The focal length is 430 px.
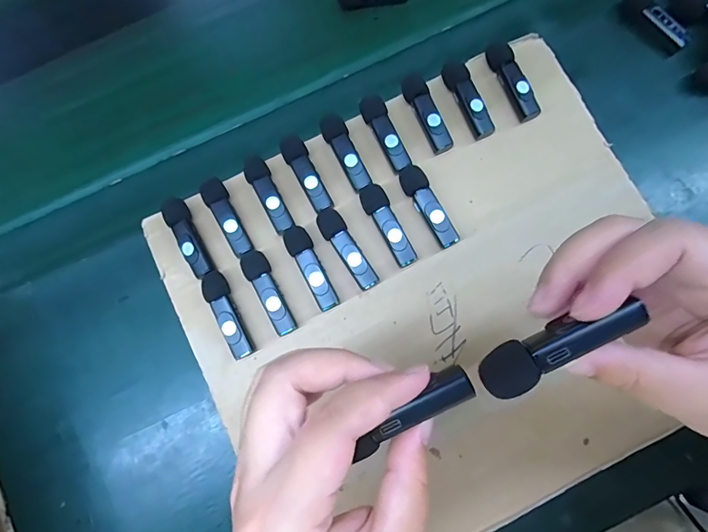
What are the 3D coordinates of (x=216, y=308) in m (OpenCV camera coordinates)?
(-0.098, 0.030, 0.305)

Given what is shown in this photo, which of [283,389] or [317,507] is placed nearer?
[317,507]

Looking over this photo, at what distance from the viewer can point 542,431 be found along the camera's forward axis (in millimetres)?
290

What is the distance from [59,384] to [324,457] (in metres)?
0.30

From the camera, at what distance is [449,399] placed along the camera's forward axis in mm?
168

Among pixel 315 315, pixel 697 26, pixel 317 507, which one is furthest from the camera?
pixel 697 26

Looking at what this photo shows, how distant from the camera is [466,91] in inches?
12.86

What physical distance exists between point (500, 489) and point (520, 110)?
0.28 meters

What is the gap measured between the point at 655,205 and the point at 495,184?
0.14 metres

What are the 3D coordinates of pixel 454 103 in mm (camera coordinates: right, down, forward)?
(78, -127, 332)

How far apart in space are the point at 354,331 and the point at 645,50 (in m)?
0.35

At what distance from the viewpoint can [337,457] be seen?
0.472 ft

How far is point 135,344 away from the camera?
0.34 metres

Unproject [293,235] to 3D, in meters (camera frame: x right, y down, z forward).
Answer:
(-0.045, -0.023, 0.315)

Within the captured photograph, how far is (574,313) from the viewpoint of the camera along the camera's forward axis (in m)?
0.16

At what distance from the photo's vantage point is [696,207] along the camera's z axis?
1.107 ft

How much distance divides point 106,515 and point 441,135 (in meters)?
0.38

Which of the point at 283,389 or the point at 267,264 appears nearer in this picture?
the point at 283,389

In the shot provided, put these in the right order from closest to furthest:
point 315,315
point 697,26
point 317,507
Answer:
point 317,507
point 315,315
point 697,26

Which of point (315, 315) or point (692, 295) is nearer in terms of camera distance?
point (692, 295)

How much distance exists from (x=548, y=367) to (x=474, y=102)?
0.23 m

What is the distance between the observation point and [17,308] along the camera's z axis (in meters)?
0.35

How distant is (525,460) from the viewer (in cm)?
29.3
